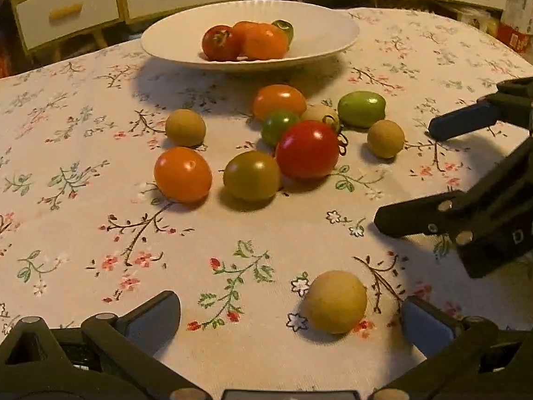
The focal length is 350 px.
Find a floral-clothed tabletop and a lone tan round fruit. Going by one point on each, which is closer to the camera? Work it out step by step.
Floral-clothed tabletop: at (46, 225), depth ≈ 17.8 cm
Lone tan round fruit: at (335, 301), depth ≈ 13.3 cm
Depths: 13.3 < 17.8
Closer to the camera: lone tan round fruit
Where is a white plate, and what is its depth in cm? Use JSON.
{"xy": [328, 33], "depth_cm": 31.8}
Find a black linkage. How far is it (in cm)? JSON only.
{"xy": [505, 174], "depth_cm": 12.7}
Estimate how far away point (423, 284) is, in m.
0.159
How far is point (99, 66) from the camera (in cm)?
32.9
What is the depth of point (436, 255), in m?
0.169
